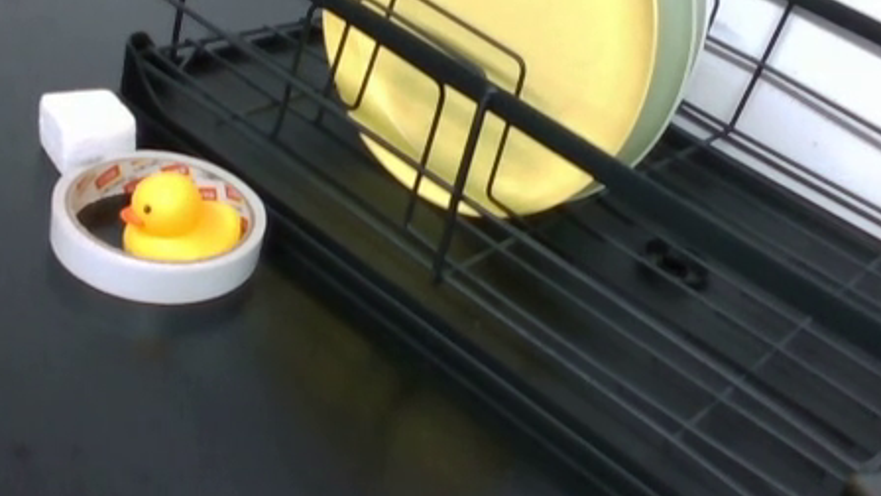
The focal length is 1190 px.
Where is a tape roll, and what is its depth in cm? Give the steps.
Position in the image: (105, 266)
Opposite edges: (50, 228), (264, 228)
Size in pixels = 264 − 50 = 214 px
True size ≈ 9.0 cm
Depth = focal length × true size ÷ size in pixels = 1190 × 9.0 ÷ 214 = 50.0 cm
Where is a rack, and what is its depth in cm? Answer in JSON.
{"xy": [738, 329], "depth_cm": 58.1}
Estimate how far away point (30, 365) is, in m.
0.455
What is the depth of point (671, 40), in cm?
54.1
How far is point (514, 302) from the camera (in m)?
0.547
